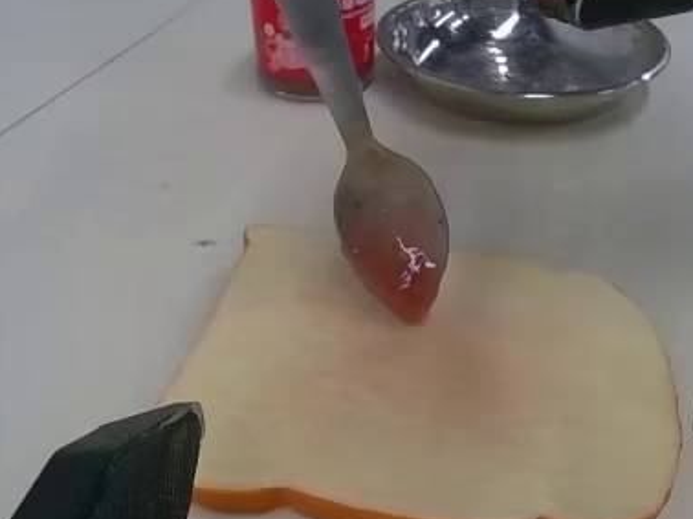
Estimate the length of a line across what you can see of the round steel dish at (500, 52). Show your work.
Physical span ≈ 13.2 cm
Opposite edges: (379, 38), (659, 71)
Apparent span = √((659 − 379)² + (71 − 38)²) = 282 px
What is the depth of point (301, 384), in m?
0.198
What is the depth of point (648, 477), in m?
0.178
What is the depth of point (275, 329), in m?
0.214
